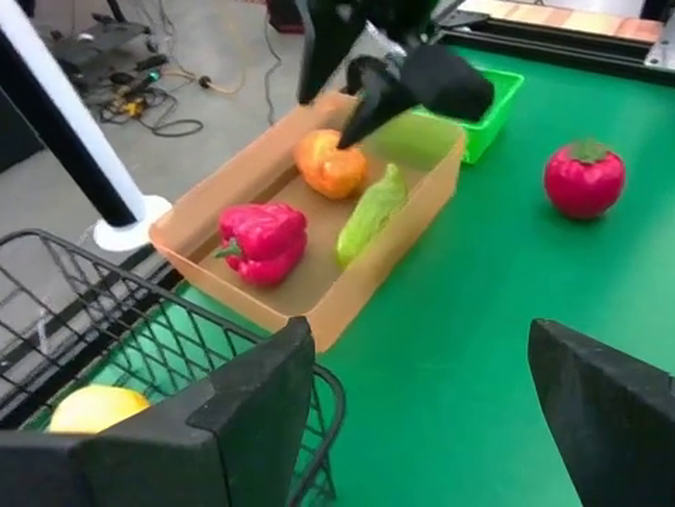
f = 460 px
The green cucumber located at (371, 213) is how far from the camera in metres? The green cucumber located at (371, 213) sits 0.397 m from the camera.
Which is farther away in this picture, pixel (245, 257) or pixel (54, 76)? Between pixel (245, 257) and pixel (54, 76), the one lying at greater depth is pixel (54, 76).
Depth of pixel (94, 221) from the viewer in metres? Relative to the camera, pixel (94, 221) sits at a depth of 1.953 m.
